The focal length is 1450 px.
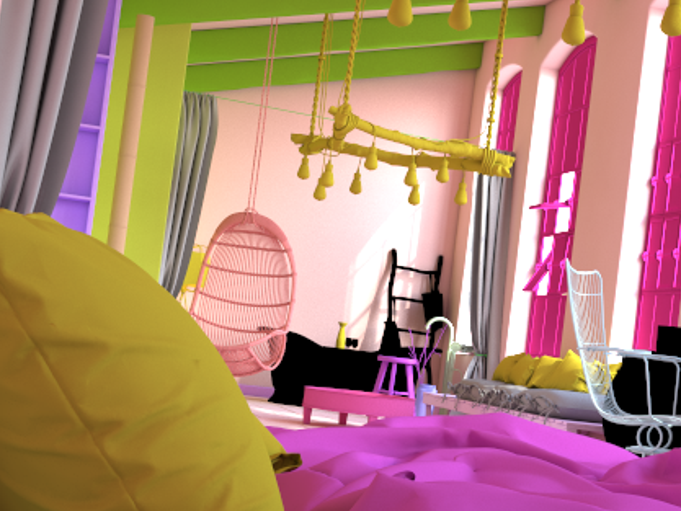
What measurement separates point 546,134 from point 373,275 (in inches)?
112

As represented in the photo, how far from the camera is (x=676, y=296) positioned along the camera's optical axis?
10534 millimetres

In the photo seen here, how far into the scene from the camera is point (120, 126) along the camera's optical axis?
12.0 meters

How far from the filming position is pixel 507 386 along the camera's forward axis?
11231 millimetres

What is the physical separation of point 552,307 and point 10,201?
8.54 metres

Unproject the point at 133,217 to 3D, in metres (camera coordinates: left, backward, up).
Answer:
(1.65, -12.03, 0.30)

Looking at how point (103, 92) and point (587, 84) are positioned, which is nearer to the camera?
point (103, 92)

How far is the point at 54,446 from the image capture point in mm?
2094

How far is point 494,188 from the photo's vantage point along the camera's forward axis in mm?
14047

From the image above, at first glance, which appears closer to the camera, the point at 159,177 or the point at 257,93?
the point at 159,177

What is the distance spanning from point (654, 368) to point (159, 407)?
6.81m

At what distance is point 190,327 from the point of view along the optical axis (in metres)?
2.34

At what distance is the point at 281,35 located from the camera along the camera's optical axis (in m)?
13.4

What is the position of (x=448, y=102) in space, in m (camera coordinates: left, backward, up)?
(-1.19, -15.98, 1.69)

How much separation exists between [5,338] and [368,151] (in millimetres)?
9893

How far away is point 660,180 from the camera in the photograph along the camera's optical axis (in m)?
11.1

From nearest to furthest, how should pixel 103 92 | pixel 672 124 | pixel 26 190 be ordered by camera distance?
pixel 26 190
pixel 103 92
pixel 672 124

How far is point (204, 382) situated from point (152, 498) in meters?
0.21

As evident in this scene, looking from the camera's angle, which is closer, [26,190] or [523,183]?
[26,190]

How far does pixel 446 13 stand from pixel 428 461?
36.3 ft

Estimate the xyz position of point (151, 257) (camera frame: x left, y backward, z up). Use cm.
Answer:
(151, -1205, -2)

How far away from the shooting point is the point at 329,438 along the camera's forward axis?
337cm

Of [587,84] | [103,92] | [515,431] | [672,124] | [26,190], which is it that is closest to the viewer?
[515,431]
